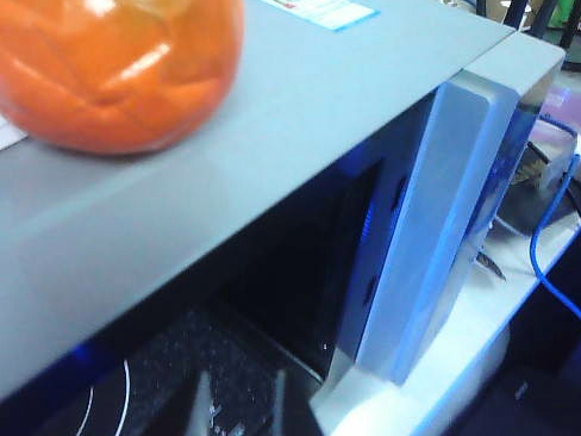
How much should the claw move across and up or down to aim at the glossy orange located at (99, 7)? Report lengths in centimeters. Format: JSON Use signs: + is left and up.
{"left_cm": 3.7, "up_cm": 4.9}
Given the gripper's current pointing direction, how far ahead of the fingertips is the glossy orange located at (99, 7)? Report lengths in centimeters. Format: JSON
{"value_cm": 6.4}
